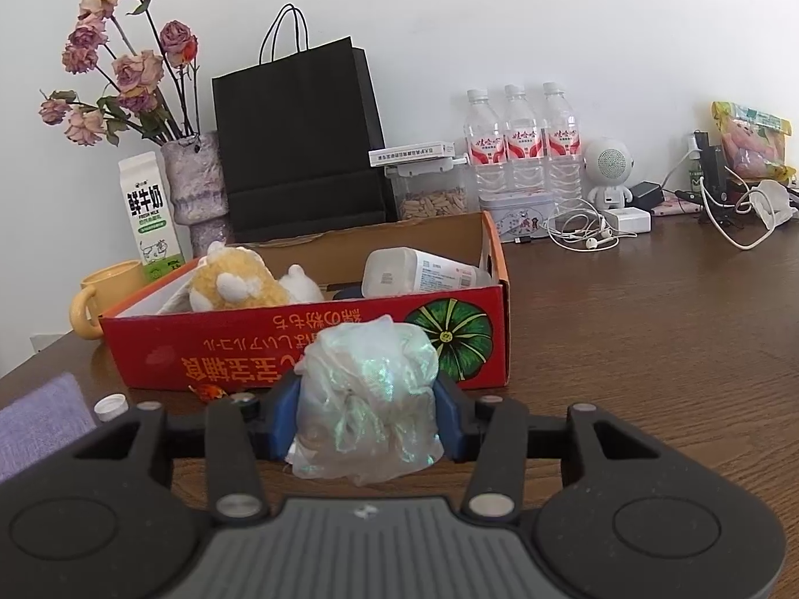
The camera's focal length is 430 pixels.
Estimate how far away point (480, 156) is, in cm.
62.1
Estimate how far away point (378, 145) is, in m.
0.623
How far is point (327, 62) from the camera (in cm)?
56.6
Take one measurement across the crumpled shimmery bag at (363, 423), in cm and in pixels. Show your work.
Real size ~ 5.3 cm
Opposite edges: (360, 322), (365, 484)
Apparent size = sqrt((365 - 360)**2 + (484 - 322)**2) = 162 px
